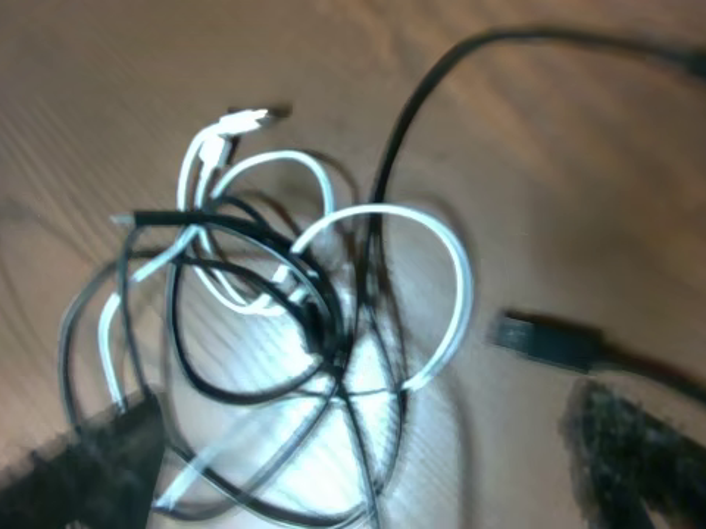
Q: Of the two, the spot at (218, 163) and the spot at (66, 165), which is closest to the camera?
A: The spot at (218, 163)
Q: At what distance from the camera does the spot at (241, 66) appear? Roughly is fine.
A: About 228 mm
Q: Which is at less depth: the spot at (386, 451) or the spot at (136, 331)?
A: The spot at (386, 451)
